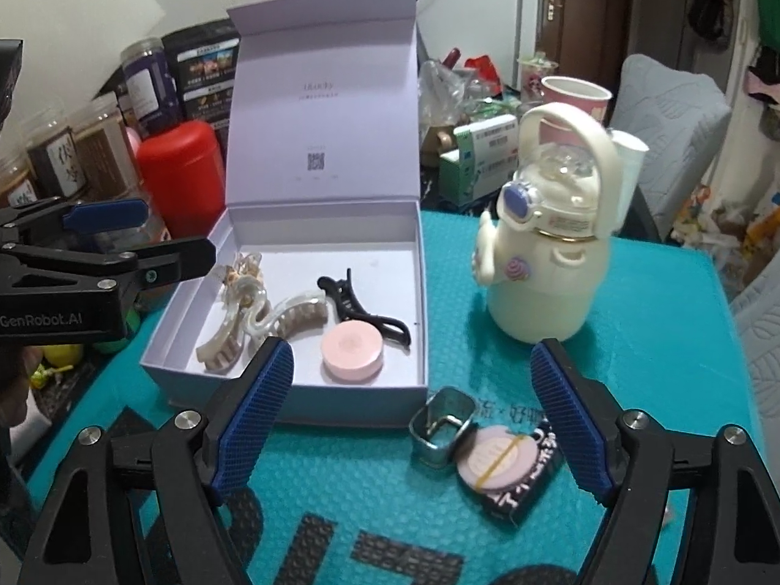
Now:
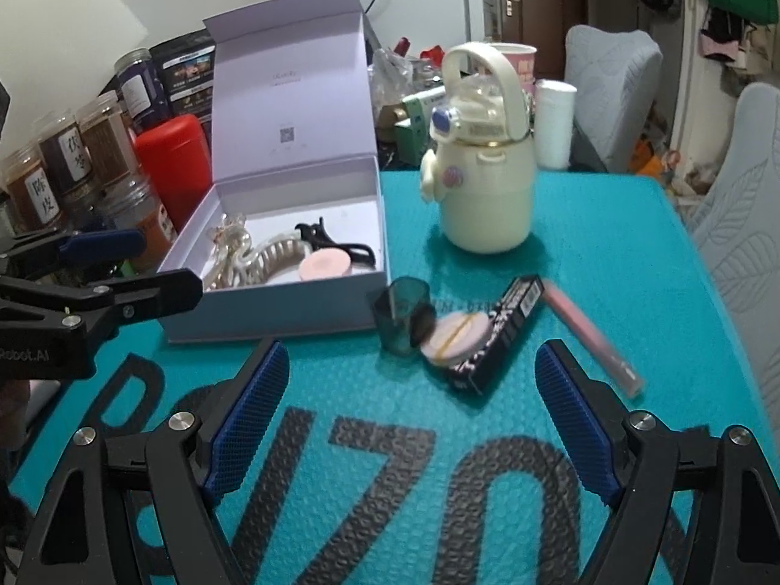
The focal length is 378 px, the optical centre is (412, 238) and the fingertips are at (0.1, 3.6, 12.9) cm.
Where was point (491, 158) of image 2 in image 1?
[569, 259]
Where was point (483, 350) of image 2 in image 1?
[527, 483]
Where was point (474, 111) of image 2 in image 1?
[557, 195]
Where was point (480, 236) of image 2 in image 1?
[531, 326]
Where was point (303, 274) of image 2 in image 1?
[327, 353]
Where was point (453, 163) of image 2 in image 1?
[520, 253]
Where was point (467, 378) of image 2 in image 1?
[507, 514]
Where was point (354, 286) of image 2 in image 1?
[388, 398]
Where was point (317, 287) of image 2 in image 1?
[347, 393]
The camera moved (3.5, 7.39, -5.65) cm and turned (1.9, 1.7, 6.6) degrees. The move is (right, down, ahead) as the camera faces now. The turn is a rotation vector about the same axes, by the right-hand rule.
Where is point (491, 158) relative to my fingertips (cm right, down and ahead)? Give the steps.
Same point in image 1: (569, 259)
Lens distortion: small
Without the rotation = (569, 259) rotated by (-1.9, -1.7, -6.6) degrees = (558, 254)
Shift in y = 254 - 158 = 96 px
Pixels from centre = 254 - 238 = 16 px
Depth = (focal length * move down - pixels from centre * move ahead) / shift = (378 * 7.39 - 16 * (-5.65)) / 96 = (2793.42 - (-90.4)) / 96 = 2883.82 / 96 = 30.0 cm
Right of the camera ≈ 6.5 cm
Down from the camera ≈ -6.6 cm
Offset = (right, down, depth) - fingertips = (6.5, -6.6, 30.0) - (0.1, 3.6, 12.9) = (6.4, -10.2, 17.1) cm
Between the fingers? no
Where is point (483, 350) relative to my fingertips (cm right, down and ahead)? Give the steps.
Same point in image 1: (527, 483)
Lens distortion: too large to triangulate
Estimated depth ≈ 24.3 cm
Right of the camera ≈ 4.8 cm
Down from the camera ≈ 7.5 cm
Offset = (right, down, depth) - fingertips = (4.8, 7.5, 24.3) - (0.1, 3.6, 12.9) = (4.7, 3.9, 11.4) cm
Between the fingers? no
